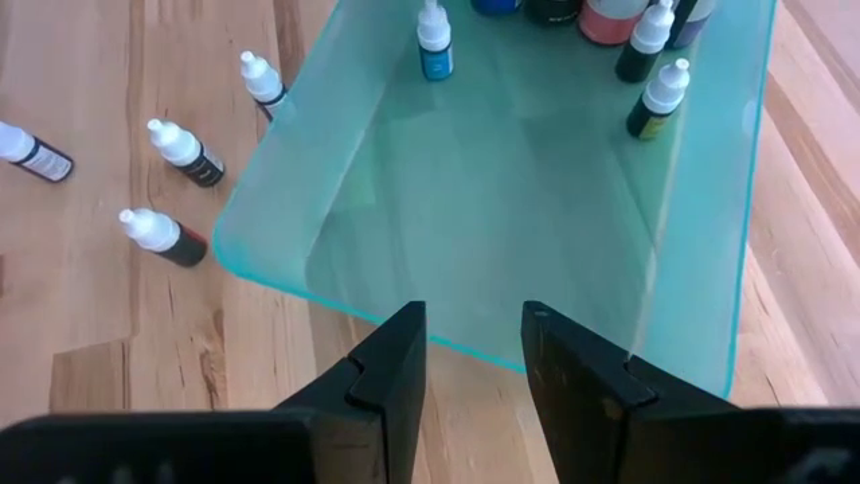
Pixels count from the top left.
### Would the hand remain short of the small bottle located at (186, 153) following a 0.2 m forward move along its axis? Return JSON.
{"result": false}

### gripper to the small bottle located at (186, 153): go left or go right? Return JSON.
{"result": "left"}

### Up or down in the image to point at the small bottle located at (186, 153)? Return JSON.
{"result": "up"}

